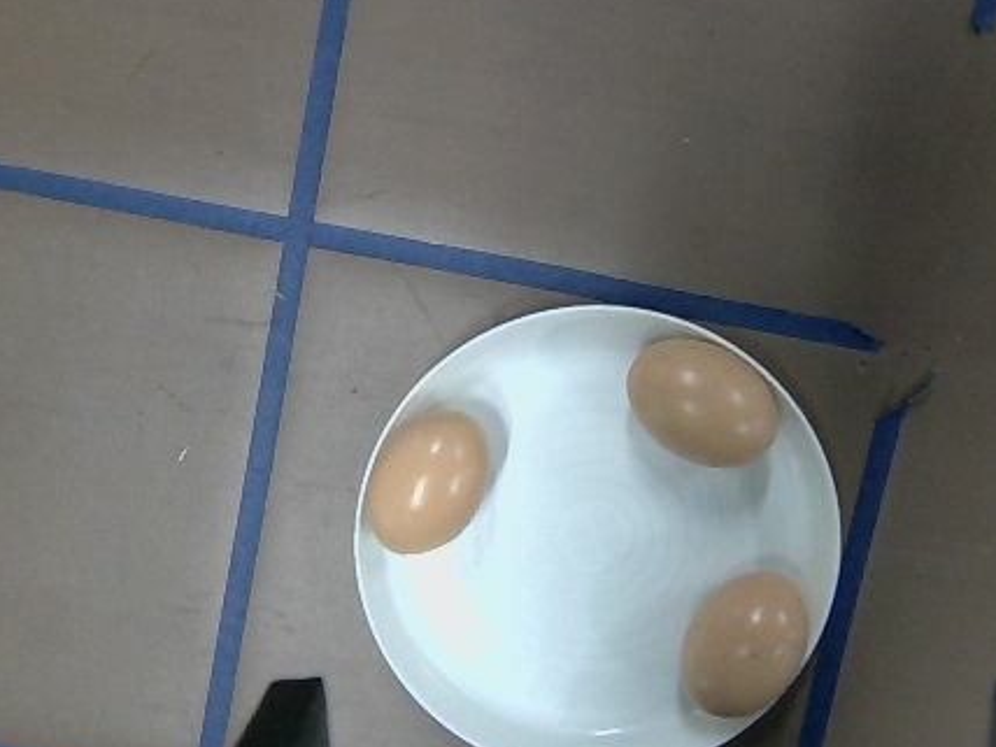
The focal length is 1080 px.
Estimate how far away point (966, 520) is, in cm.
45.6
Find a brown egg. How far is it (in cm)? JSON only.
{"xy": [750, 634], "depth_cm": 42.7}
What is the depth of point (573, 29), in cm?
43.2
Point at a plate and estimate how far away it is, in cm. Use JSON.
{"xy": [531, 634], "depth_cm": 45.9}
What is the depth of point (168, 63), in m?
0.437
